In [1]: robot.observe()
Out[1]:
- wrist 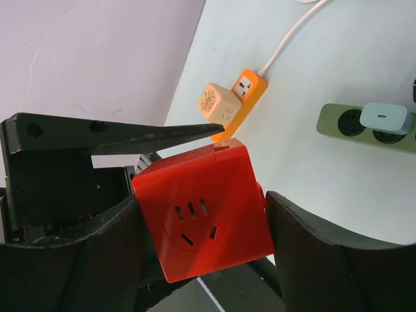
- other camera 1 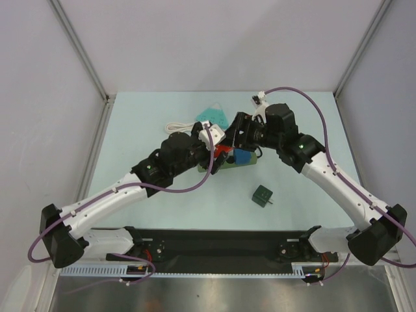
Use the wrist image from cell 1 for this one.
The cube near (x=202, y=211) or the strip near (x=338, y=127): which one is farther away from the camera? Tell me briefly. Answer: It would be the strip.
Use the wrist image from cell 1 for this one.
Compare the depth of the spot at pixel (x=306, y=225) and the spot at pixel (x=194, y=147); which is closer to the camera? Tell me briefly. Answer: The spot at pixel (x=306, y=225), it seems.
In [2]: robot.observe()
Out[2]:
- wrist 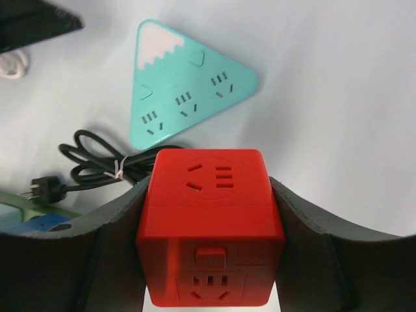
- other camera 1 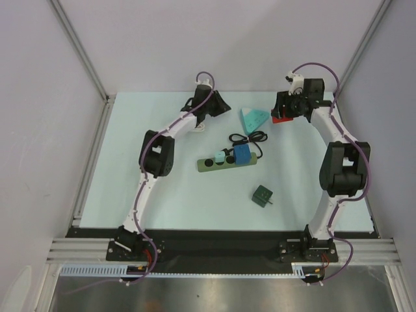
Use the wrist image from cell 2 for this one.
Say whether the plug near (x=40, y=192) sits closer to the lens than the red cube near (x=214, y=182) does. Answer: no
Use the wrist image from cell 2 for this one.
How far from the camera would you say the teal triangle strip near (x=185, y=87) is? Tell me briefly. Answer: That's 28.3 cm.
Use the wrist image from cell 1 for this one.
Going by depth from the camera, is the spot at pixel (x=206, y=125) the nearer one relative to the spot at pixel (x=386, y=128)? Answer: yes
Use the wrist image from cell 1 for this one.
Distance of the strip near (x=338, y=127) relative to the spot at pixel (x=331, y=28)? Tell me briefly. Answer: It comes to 16.6 cm.
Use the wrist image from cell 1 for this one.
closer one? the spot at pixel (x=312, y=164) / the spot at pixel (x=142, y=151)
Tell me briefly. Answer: The spot at pixel (x=142, y=151) is closest.
